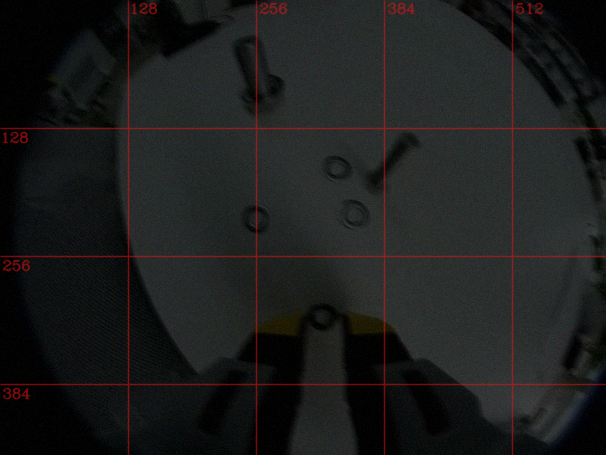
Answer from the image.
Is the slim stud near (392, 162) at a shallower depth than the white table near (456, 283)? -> Yes.
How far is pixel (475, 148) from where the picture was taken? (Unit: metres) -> 0.140
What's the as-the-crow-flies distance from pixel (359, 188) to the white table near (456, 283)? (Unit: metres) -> 0.107
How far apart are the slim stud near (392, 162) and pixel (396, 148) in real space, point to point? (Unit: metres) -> 0.011
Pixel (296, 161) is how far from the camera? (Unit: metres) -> 0.137
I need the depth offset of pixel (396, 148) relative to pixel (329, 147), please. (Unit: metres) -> -0.053
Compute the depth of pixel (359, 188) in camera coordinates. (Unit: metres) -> 0.134
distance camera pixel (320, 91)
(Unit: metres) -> 0.147
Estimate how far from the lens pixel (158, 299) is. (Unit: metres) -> 0.124
